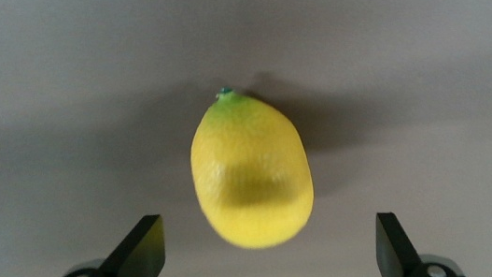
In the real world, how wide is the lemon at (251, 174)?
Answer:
approx. 6.2 cm
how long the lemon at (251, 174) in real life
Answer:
approx. 8.7 cm
